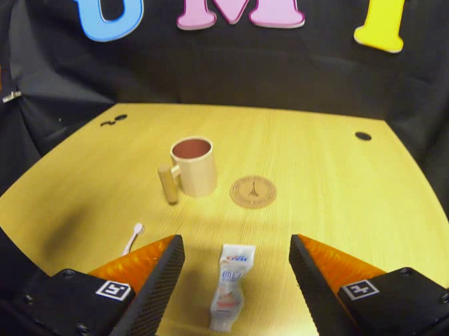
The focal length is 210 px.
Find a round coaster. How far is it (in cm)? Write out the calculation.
Position in the image: (253, 191)
Opposite edges: (230, 192), (276, 192)
Size in the image = 276 - 230 = 46 px
Real size ≈ 8.7 cm
Distance = focal length × real size / size in the image = 210 × 8.7 / 46 = 39.7 cm
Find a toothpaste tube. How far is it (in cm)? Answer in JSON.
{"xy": [228, 287], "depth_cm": 22.2}
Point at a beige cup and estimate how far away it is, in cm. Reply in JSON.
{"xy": [192, 167], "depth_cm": 34.2}
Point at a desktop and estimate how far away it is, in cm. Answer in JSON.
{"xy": [354, 214], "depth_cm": 32.1}
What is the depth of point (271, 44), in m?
0.533
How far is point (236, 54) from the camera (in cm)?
57.5
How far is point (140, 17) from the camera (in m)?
0.496
